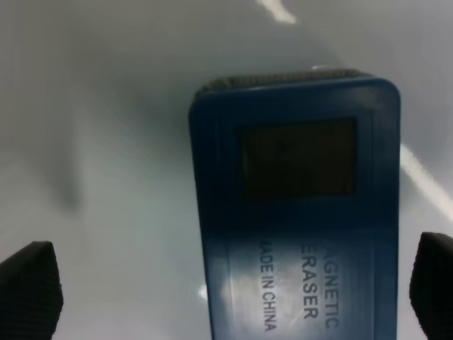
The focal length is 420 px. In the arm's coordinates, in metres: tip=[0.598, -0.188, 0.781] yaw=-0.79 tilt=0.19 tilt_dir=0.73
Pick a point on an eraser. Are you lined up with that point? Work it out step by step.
Eraser: pixel (305, 212)
Spot straight below the gripper: (235, 226)
Error right in the picture ≈ 0.017 m
Error up in the picture ≈ 0.020 m
Picture right, in the arm's axes = (cos(yaw), sin(yaw)) = (cos(-0.79), sin(-0.79)) = (0.704, -0.710)
Picture up, in the arm's axes = (-sin(yaw), cos(yaw)) = (0.710, 0.704)
Move = error right * picture right + error up * picture up = 0.017 * (0.704, -0.710) + 0.020 * (0.710, 0.704) = (0.026, 0.002) m
Goal = tip + move = (0.598, -0.188) + (0.026, 0.002) = (0.624, -0.186) m
Length of the move = sqrt(0.026^2 + 0.002^2) = 0.026 m
Lined up (within 0.02 m)? 0.026 >= 0.02, so no
